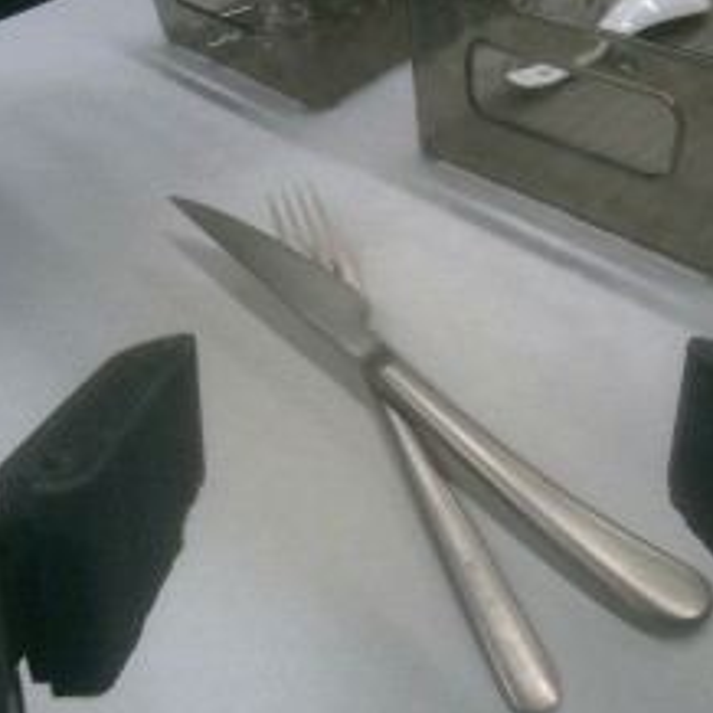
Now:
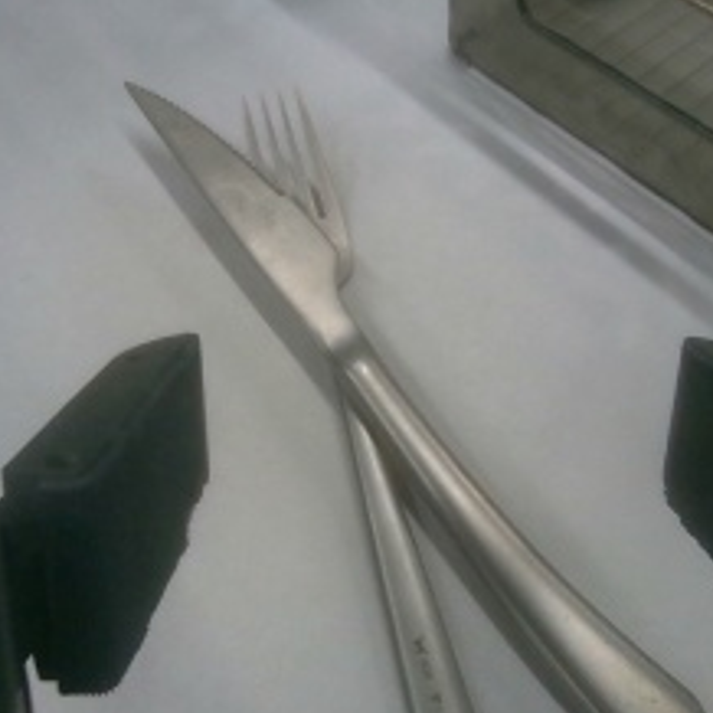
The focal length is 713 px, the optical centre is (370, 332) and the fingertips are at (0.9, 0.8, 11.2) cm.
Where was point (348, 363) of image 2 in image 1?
[379, 367]
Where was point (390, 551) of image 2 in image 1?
[431, 500]
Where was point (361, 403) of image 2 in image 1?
[393, 395]
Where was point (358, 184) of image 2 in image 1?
[364, 251]
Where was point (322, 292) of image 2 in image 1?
[349, 323]
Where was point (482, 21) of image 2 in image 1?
[445, 125]
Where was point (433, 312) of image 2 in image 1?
[440, 332]
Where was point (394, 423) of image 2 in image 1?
[423, 407]
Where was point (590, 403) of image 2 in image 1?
[577, 380]
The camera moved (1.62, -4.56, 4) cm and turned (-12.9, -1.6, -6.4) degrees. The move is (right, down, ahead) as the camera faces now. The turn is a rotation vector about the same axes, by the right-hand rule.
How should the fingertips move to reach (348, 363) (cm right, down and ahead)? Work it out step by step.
In image 1: (379, 367)
Lens distortion: small
With the camera's turn undone = (379, 367) rotated by (12.9, 1.6, 6.4) degrees = (404, 207)
Parallax in y = 207 - 363 = -156 px
Pixels from centre = 207 - 332 = -125 px
Depth = (focal length · move down - pixels from centre · move ahead) / parallax = (713 · (-4.56) - (-125) · 4) / (-156) = (-3251.28 - (-500)) / (-156) = -2751.28 / (-156) = 17.6 cm
Right of the camera = (x - centre x) · depth / focal length = (348 - 370) · 17.6 / 713 = -0.5 cm
Down from the camera = (y - centre y) · depth / focal length = (363 - 332) · 17.6 / 713 = 0.8 cm
Offset = (right, down, depth) - fingertips = (-0.5, 0.8, 17.6) - (0.9, 0.8, 11.2) = (-1.4, 0.0, 6.4) cm
If I closed now, would that point be between the fingertips? no
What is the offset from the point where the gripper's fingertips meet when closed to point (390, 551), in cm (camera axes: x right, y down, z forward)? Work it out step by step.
In image 1: (431, 500)
Lens distortion: small
With the camera's turn undone = (431, 500) rotated by (12.9, 1.6, 6.4) degrees = (439, 344)
Parallax in y = 344 - 551 = -207 px
Pixels from centre = 344 - 332 = 12 px
Depth = (focal length · move down - pixels from centre · move ahead) / parallax = (713 · (-4.56) - 12 · 4) / (-207) = (-3251.28 - 48) / (-207) = -3299.28 / (-207) = 15.9 cm
Right of the camera = (x - centre x) · depth / focal length = (390 - 370) · 15.9 / 713 = 0.4 cm
Down from the camera = (y - centre y) · depth / focal length = (551 - 332) · 15.9 / 713 = 4.9 cm
Offset = (right, down, depth) - fingertips = (0.4, 4.9, 15.9) - (0.9, 0.8, 11.2) = (-0.5, 4.1, 4.7) cm
If I closed now, would that point be between the fingertips? no
